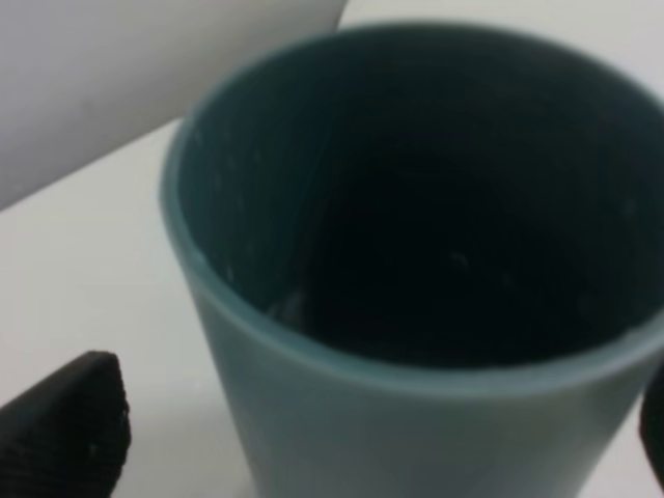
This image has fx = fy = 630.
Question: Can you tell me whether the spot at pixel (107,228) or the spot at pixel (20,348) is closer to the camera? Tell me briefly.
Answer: The spot at pixel (20,348) is nearer the lens.

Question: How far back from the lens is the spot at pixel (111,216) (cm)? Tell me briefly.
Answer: Roughly 18.4 centimeters from the viewpoint.

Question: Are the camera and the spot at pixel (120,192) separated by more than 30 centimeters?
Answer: no

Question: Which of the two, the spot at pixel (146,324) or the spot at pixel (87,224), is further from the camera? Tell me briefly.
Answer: The spot at pixel (87,224), I'd say.

